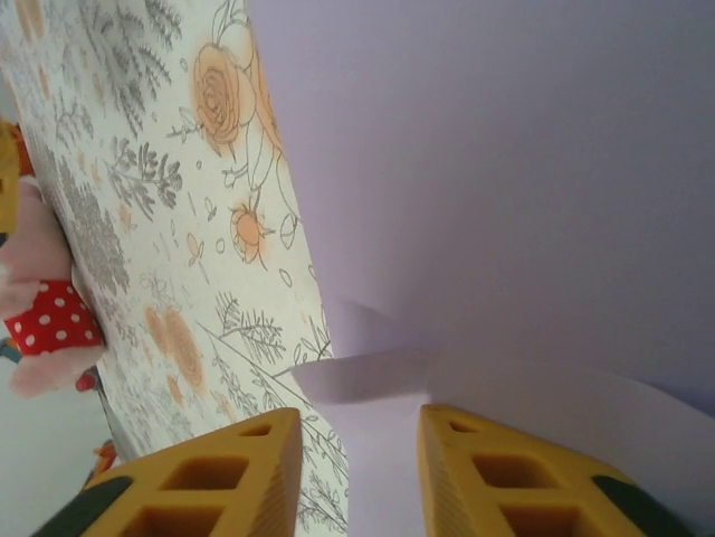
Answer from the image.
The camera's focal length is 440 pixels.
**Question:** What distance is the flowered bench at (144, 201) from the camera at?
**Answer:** Approximately 200 millimeters

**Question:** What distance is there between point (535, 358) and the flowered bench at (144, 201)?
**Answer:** Approximately 187 millimeters

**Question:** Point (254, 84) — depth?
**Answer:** Approximately 107 millimeters

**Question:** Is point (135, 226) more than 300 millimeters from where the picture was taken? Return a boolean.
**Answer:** False

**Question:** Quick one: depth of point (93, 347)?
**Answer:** Approximately 408 millimeters

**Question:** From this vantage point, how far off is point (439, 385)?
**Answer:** Approximately 87 millimeters

